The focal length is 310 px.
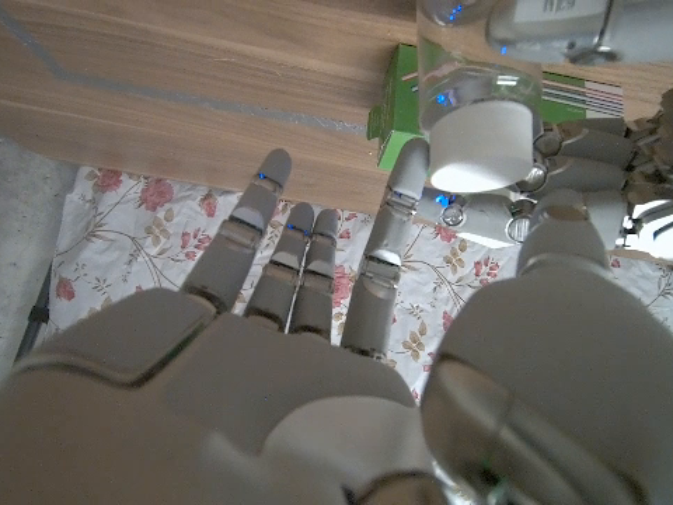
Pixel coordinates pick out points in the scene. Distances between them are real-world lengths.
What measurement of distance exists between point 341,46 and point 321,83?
1.80 inches

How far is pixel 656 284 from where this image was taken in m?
0.682

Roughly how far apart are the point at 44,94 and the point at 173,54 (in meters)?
0.218

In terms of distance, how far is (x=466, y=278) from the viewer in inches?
24.79

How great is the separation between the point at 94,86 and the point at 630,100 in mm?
542

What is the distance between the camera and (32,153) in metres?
0.548

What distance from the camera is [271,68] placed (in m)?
0.300

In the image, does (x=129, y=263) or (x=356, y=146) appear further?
(x=129, y=263)

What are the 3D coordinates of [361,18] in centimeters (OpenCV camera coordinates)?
(1.9, -16.4, 24.3)

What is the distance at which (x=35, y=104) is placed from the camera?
0.412 m

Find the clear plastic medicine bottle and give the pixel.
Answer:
[476, 70]

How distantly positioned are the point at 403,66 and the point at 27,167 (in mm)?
646

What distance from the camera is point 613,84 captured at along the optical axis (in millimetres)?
265

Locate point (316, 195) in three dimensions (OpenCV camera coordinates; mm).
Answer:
(-36, -94, 568)

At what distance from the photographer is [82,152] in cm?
52.6

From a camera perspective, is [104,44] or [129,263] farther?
[129,263]

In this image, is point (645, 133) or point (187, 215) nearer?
point (645, 133)

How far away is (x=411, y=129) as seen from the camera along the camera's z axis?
24.1cm
